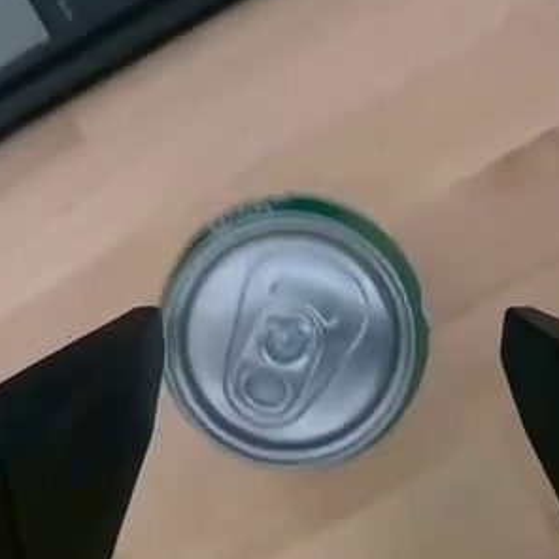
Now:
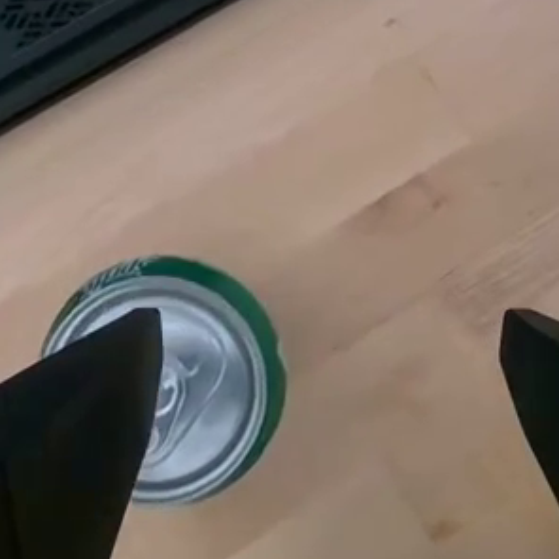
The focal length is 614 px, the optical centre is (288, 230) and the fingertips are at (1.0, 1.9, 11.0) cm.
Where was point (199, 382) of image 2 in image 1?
[338, 334]
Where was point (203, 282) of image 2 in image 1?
[346, 223]
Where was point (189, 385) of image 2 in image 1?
[327, 337]
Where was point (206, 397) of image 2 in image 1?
[346, 351]
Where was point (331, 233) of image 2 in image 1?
[457, 187]
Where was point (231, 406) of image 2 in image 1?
[372, 364]
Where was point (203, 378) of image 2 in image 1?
[342, 330]
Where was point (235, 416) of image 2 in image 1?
[376, 374]
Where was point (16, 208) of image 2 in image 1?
[125, 154]
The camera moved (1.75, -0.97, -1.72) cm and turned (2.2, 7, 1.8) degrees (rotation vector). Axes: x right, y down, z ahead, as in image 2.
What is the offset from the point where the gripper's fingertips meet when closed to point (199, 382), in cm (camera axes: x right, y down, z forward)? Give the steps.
Match in image 1: (338, 334)
Lens distortion: small
Without the rotation = (338, 334) rotated by (-2.2, -7, -1.8) degrees = (267, 358)
Disparity in x = 267 - 199 = 68 px
Pixels from centre = 267 - 288 = -21 px
Depth = (focal length * move right - pixels from centre * move ahead) / disparity = (614 * 1.75 - (-21) * (-1.72)) / 68 = (1074.5 - 36.12) / 68 = 1038.38 / 68 = 15.3 cm
Right of the camera = (x - centre x) * depth / focal length = (199 - 288) * 15.3 / 614 = -2.2 cm
Down from the camera = (y - centre y) * depth / focal length = (382 - 230) * 15.3 / 614 = 3.8 cm
From the fingertips = (right, down, depth) - fingertips = (-2.2, 3.8, 15.3) - (1.0, 1.9, 11.0) = (-3.2, 1.9, 4.3) cm
Between the fingers? no
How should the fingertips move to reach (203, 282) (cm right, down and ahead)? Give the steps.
Match in image 1: (346, 223)
Lens distortion: small
Without the rotation = (346, 223) rotated by (-2.2, -7, -1.8) degrees = (271, 246)
Disparity in x = 271 - 203 = 68 px
Pixels from centre = 271 - 288 = -17 px
Depth = (focal length * move right - pixels from centre * move ahead) / disparity = (614 * 1.75 - (-17) * (-1.72)) / 68 = (1074.5 - 29.24) / 68 = 1045.26 / 68 = 15.4 cm
Right of the camera = (x - centre x) * depth / focal length = (203 - 288) * 15.4 / 614 = -2.1 cm
Down from the camera = (y - centre y) * depth / focal length = (282 - 230) * 15.4 / 614 = 1.3 cm
From the fingertips = (right, down, depth) - fingertips = (-2.1, 1.3, 15.4) - (1.0, 1.9, 11.0) = (-3.1, -0.6, 4.4) cm
Between the fingers? no
